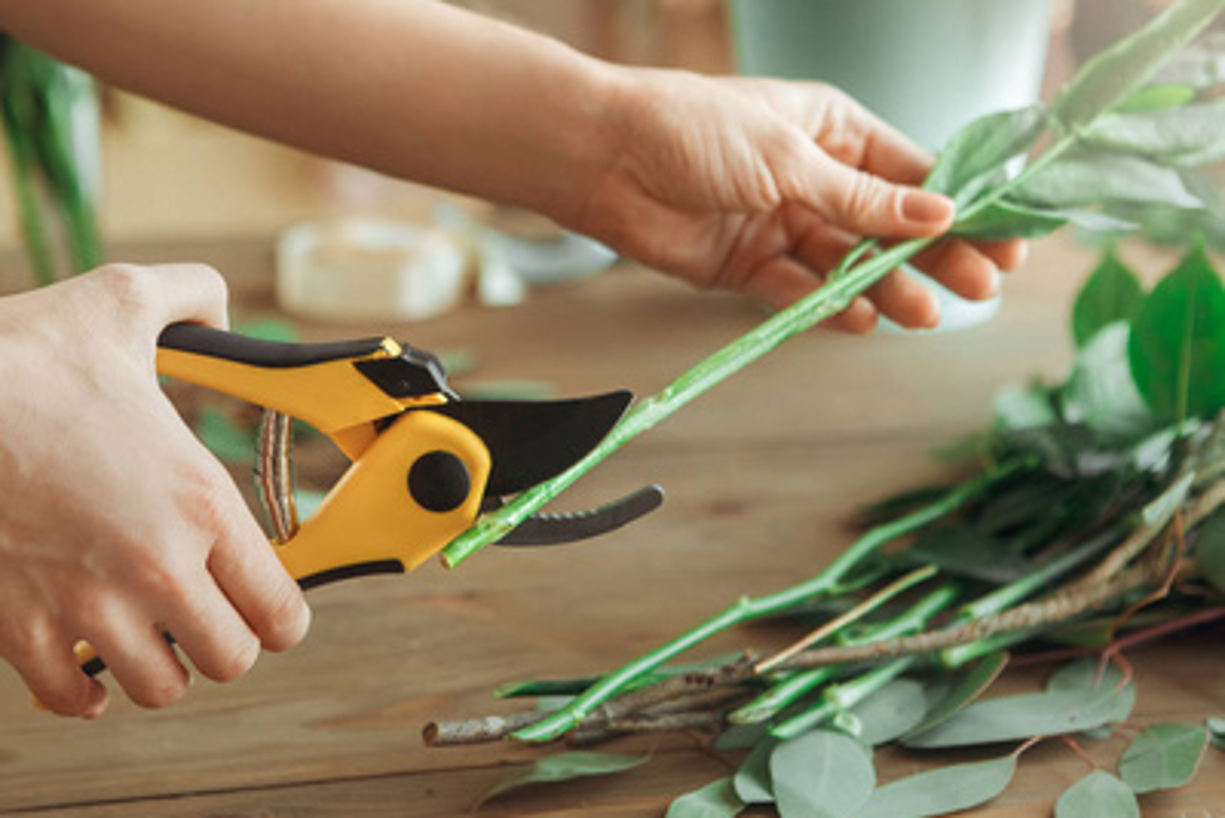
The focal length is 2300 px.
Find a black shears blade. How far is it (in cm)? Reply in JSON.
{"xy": [537, 433], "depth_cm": 67.6}
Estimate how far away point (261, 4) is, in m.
0.849
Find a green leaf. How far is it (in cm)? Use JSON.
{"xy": [1027, 718], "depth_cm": 73.1}
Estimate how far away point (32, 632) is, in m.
0.640
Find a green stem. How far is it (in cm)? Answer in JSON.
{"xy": [687, 393], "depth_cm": 74.2}
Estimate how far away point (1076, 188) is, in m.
0.847
